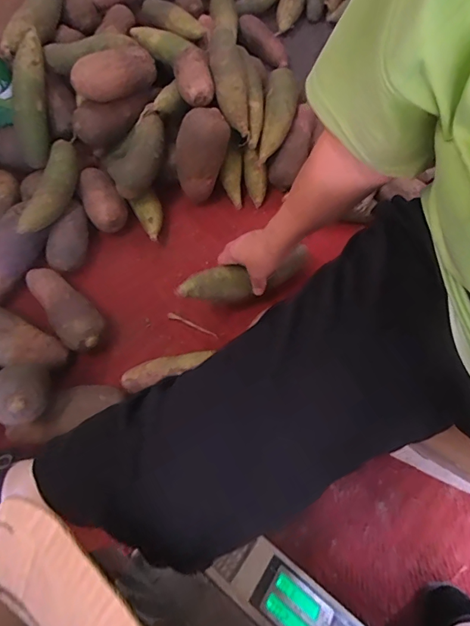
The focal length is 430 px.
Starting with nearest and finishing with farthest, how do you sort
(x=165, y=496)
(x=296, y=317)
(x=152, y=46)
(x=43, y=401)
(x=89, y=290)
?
(x=165, y=496) < (x=296, y=317) < (x=43, y=401) < (x=89, y=290) < (x=152, y=46)

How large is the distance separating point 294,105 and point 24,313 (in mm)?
605

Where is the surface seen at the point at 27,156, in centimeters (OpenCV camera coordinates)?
(-37.7, -28.6, 77.2)

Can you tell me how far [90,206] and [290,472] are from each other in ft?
2.079

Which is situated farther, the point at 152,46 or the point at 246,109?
the point at 152,46

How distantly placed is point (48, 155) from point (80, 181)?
8.5cm

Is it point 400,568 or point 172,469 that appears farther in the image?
point 400,568

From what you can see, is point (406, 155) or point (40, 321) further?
point (40, 321)

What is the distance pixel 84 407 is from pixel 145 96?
0.575m

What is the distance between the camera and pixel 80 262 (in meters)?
0.743

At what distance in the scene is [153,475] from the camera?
250 mm

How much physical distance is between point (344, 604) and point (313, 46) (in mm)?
1163

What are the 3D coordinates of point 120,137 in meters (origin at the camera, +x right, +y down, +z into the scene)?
(-0.221, -0.340, 0.813)

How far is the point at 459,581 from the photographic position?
570mm

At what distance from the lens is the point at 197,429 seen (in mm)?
260

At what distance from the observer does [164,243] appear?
0.778m

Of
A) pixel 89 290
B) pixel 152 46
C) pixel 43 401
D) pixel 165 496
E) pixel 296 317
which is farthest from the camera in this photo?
pixel 152 46

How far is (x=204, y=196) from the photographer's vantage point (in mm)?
794

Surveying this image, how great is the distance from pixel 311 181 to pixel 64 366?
45.0 centimetres

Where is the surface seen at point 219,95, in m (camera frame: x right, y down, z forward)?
(-0.027, -0.374, 0.718)

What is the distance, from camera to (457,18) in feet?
0.665

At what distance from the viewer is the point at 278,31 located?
1.039 meters

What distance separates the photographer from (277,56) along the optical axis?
959 mm
